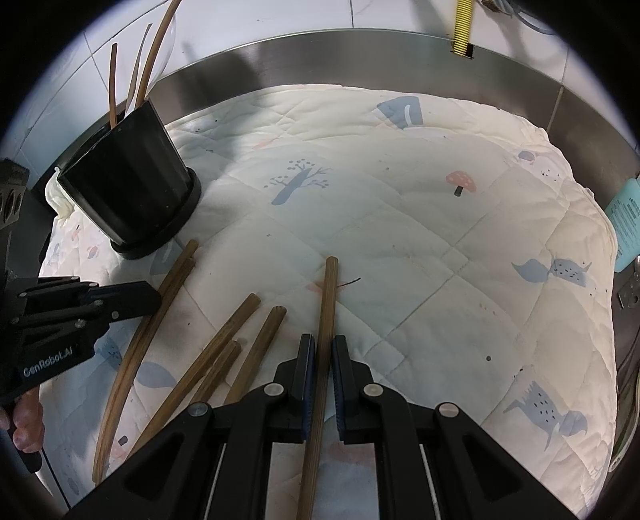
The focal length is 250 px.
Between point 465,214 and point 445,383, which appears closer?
point 445,383

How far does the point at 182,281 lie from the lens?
158mm

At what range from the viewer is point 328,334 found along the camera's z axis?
125 mm

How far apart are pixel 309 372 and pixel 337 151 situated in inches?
7.40

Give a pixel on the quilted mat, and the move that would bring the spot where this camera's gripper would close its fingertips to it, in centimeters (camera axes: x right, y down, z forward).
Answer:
(440, 239), offset (7.8, -6.0, 1.8)

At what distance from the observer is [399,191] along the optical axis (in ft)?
0.559

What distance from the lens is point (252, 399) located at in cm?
7.2

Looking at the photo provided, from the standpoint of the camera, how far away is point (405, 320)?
0.126 m

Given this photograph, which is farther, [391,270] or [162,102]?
[162,102]

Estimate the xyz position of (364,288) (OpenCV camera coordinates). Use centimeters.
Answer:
(2.5, 0.7, 13.9)

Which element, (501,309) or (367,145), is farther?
(367,145)

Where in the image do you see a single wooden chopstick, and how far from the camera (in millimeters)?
(328, 296), 135 millimeters

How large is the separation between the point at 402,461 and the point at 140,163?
8.50 inches

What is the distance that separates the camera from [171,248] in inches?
6.91

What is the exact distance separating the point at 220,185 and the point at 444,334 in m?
0.216

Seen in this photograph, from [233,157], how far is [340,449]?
0.264 metres

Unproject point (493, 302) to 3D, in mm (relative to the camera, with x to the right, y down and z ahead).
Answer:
(104, 16, 121)

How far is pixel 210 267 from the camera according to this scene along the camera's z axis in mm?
160

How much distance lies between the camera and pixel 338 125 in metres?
0.212
